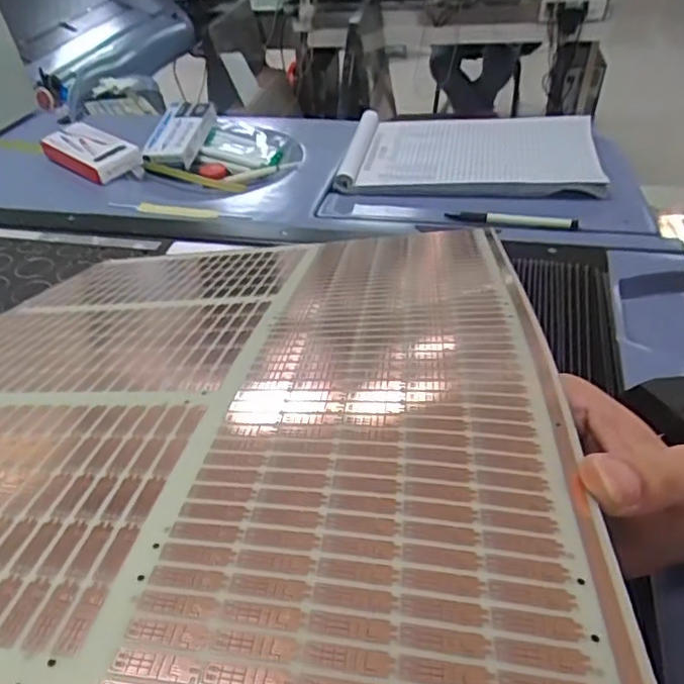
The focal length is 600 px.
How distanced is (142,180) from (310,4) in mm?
2048

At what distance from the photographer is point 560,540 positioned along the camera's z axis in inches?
6.74

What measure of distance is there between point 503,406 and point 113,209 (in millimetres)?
656

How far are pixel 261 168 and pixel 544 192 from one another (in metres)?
0.372

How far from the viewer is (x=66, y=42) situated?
71.18 inches

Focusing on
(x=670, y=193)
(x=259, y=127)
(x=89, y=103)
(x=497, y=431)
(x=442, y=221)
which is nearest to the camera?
(x=497, y=431)

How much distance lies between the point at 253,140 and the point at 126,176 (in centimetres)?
19.5

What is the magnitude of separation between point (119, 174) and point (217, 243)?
24.2 centimetres

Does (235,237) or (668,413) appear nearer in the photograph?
(668,413)

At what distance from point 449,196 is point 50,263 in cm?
45.8

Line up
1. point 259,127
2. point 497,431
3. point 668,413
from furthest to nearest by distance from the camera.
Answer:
point 259,127 → point 668,413 → point 497,431

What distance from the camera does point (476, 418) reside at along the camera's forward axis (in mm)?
217

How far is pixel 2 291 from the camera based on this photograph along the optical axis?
60.6 centimetres

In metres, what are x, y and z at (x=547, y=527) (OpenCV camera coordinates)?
(0.059, 0.055, 0.175)

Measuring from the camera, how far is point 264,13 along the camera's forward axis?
256.6cm

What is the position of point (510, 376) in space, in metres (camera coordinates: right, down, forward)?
(0.066, 0.014, 0.241)

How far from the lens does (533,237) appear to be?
0.645m

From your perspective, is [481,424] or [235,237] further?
[235,237]

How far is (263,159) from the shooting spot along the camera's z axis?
86.8 cm

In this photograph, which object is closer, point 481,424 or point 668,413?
point 481,424

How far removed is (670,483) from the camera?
0.201 metres

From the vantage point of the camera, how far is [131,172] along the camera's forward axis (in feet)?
2.774

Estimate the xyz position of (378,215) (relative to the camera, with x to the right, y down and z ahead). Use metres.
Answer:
(0.040, -0.142, 0.709)
